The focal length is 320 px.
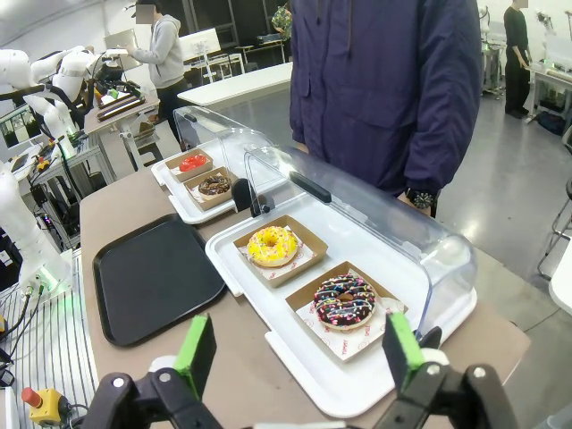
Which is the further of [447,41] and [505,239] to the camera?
[505,239]

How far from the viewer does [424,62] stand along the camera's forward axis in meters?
0.49

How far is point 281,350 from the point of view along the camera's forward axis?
1.397 ft

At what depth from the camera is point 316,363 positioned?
1.383ft

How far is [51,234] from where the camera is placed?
2042mm

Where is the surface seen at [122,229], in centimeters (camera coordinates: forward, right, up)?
(78.5, -43.6, -2.1)

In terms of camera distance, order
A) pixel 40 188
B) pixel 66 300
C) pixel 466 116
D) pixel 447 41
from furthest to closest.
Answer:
pixel 40 188 → pixel 66 300 → pixel 466 116 → pixel 447 41

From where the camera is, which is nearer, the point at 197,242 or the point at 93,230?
the point at 197,242

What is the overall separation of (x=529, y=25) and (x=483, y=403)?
512.8 centimetres

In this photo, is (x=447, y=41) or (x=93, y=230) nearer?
(x=447, y=41)

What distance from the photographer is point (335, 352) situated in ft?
1.38

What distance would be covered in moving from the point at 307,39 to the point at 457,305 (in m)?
0.61

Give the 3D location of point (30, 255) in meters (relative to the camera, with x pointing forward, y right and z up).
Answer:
(0.744, -0.765, -0.101)

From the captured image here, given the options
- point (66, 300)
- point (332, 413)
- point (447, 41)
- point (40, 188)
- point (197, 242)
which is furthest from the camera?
point (40, 188)

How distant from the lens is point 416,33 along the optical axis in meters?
0.46

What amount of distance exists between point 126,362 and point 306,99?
0.67 m

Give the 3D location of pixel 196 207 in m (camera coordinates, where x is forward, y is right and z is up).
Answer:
(0.793, -0.228, 0.034)

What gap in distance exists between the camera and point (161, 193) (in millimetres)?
903

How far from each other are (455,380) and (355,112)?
0.61 metres

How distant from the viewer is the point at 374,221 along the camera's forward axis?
39.1 cm

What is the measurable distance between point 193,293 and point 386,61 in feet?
1.82

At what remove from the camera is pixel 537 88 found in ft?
8.33

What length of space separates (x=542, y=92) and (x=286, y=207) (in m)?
3.63
